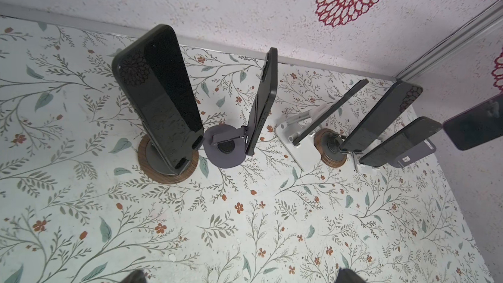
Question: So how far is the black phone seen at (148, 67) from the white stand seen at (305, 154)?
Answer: My estimate is 34.3 cm.

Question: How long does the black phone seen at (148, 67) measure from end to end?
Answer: Probably 15.0 cm.

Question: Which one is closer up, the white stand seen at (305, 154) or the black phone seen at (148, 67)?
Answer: The black phone is nearer the lens.

